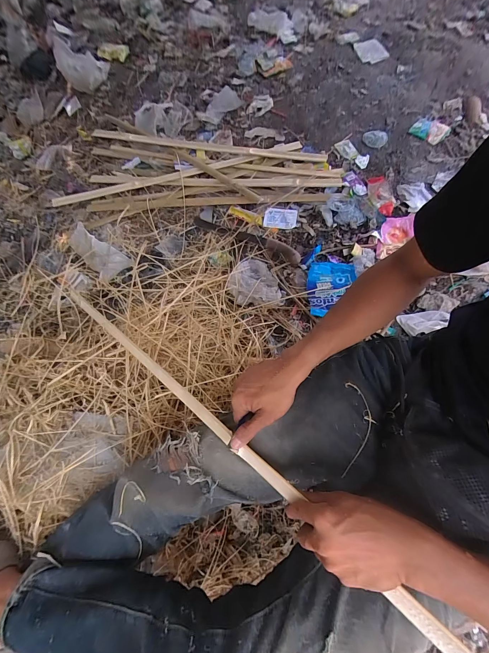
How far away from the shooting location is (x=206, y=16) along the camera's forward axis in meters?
1.358

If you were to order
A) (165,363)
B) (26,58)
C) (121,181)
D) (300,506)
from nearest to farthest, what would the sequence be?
(300,506), (165,363), (121,181), (26,58)

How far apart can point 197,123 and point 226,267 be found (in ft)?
2.284

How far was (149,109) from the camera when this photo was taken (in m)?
1.167

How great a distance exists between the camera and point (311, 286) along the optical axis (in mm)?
809

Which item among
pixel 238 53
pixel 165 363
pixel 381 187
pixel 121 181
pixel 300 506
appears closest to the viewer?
pixel 300 506

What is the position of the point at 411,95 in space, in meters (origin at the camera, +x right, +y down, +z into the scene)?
(0.645, -0.879, 1.106)

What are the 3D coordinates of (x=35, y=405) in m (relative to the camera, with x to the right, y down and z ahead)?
(-0.437, 0.171, 0.599)

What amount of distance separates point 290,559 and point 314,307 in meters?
0.577

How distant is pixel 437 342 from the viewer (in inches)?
15.76

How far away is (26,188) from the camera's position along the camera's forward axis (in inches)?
44.45

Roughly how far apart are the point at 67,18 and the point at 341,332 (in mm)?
2158

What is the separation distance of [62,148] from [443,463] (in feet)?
5.006

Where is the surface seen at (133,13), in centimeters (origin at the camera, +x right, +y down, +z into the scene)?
(-50.9, -145.0, 144.0)

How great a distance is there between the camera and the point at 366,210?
0.924 metres

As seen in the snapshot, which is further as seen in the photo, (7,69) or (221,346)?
(7,69)

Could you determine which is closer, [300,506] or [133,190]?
[300,506]

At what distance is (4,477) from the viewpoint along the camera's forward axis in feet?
1.758

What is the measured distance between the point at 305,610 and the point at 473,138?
1.428m

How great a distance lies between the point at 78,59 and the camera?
1225 millimetres

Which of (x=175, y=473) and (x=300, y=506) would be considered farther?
(x=175, y=473)

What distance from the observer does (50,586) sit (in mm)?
414

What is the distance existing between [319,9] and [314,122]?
33.52 inches
